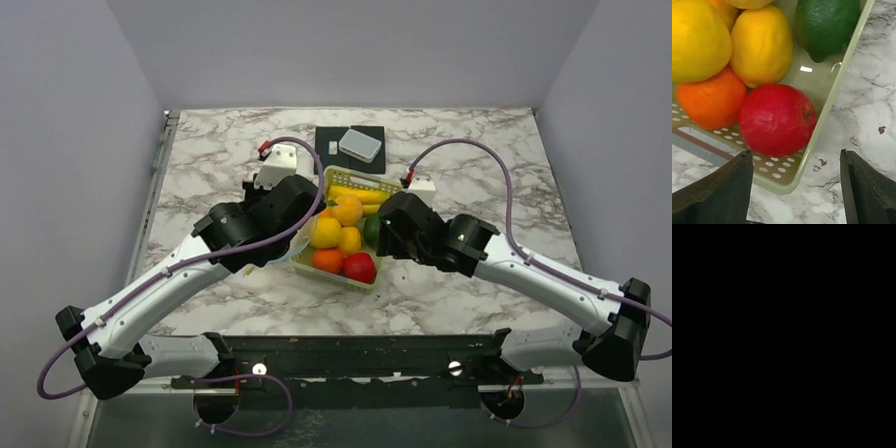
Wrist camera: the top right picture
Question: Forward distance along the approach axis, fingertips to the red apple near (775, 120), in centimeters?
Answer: 8.2 cm forward.

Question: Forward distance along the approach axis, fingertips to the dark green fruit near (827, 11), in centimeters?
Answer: 14.8 cm forward.

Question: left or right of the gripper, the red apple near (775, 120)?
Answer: I'd say left.

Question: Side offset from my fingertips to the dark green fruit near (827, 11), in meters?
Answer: Roughly 0.023 m right.

